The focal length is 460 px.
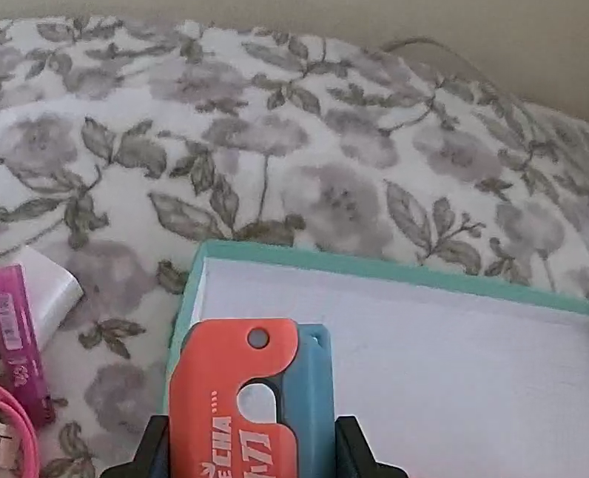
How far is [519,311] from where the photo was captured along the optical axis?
266mm

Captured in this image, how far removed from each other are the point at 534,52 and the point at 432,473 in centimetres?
43.5

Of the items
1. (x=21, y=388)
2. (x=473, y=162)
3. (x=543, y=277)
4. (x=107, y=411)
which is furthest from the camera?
(x=473, y=162)

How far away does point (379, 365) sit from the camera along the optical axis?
23.7 cm

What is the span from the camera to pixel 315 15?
0.43m

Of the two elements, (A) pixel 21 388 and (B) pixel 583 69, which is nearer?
(A) pixel 21 388

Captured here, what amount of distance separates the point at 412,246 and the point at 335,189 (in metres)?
0.06

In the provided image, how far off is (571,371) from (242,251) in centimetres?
23.0

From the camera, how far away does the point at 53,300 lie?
8.15 inches

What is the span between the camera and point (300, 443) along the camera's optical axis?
98 mm

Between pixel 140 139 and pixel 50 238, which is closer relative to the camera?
pixel 50 238

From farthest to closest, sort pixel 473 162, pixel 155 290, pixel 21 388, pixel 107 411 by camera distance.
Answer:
pixel 473 162 → pixel 155 290 → pixel 107 411 → pixel 21 388

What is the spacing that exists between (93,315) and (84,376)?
0.04m

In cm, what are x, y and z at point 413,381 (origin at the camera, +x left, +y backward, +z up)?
(-6.6, -23.5, -7.6)

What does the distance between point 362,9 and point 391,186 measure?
0.733 ft

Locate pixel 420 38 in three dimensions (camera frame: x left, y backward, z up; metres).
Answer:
(-0.133, -0.430, 0.212)

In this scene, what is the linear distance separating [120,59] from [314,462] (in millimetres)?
369

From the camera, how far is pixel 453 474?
209 mm

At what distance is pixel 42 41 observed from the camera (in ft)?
1.21

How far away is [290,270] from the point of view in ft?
0.80

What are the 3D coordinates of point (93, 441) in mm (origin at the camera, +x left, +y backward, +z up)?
(98, -192, -98)

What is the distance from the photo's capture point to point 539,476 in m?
0.21

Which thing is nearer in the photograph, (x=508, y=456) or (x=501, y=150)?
(x=508, y=456)
